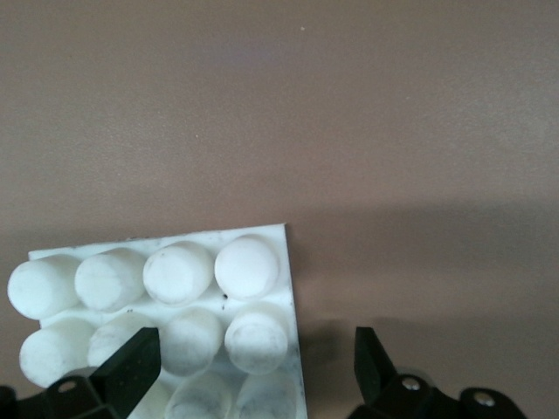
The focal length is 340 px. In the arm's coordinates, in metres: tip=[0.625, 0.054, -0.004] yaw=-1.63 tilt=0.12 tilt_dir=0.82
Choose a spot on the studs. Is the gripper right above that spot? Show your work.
Studs: at (167, 296)
Where the gripper would land: (259, 333)
Gap right in the image ~ -0.036 m
Gap up in the image ~ 0.025 m
Image right, in the arm's axes = (cos(yaw), sin(yaw)) = (cos(-1.63), sin(-1.63)) = (-0.059, -0.998)
Image up, in the arm's axes = (-sin(yaw), cos(yaw)) = (0.998, -0.059)
Move = gap right * image right + gap up * image up = -0.036 * (-0.059, -0.998) + 0.025 * (0.998, -0.059) = (0.027, 0.034) m
Goal = tip + move = (0.625, 0.054) + (0.027, 0.034) = (0.652, 0.088) m
Length of the move = sqrt(0.027**2 + 0.034**2) = 0.043 m
Lined up (within 0.02 m)? 0.043 >= 0.02, so no
